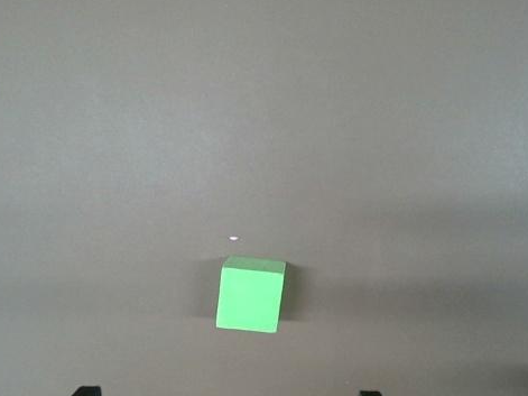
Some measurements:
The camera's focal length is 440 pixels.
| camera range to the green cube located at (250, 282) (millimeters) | 413 |
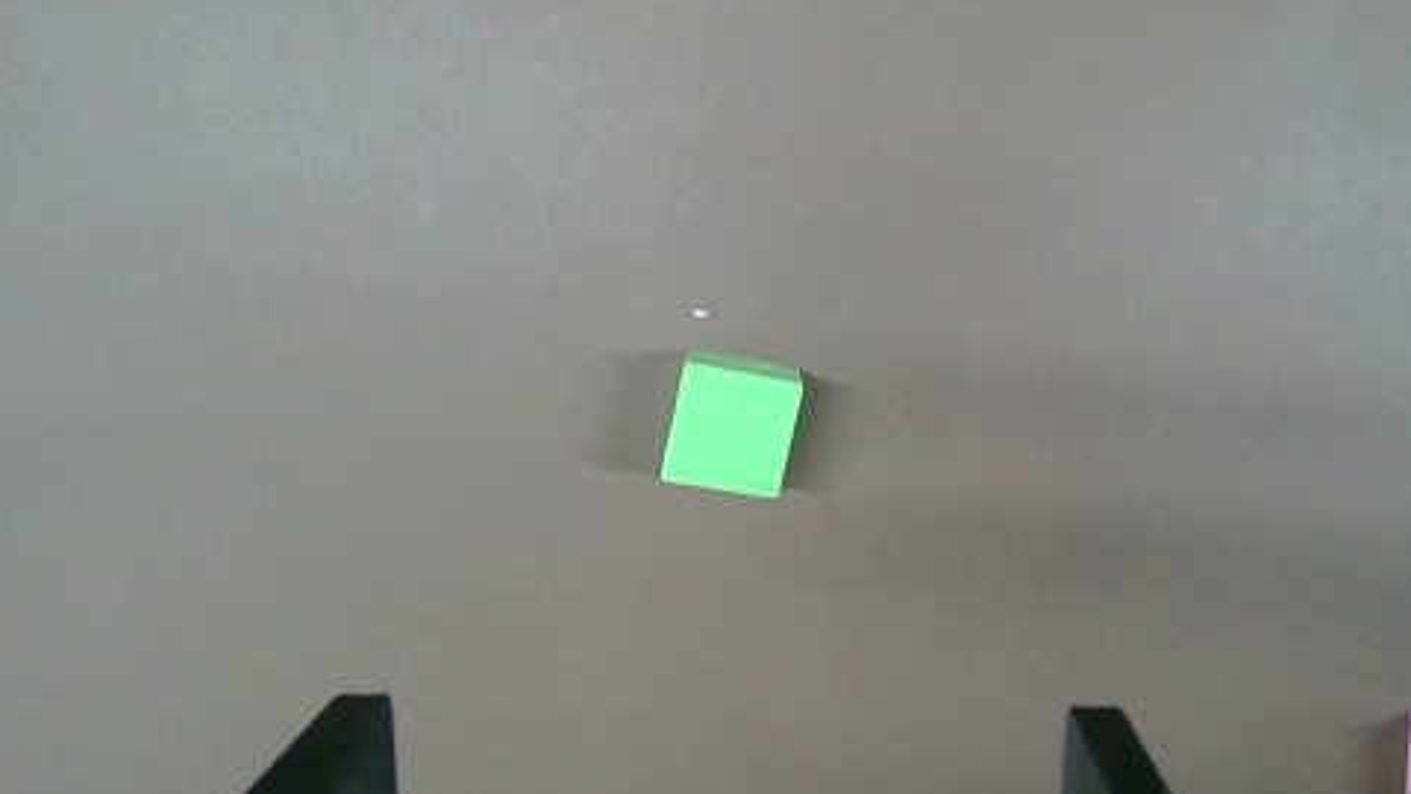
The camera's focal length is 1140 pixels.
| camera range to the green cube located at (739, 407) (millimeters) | 562 |
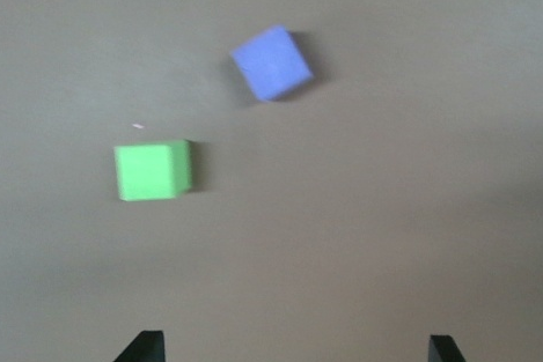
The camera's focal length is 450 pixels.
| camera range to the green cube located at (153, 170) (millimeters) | 492 |
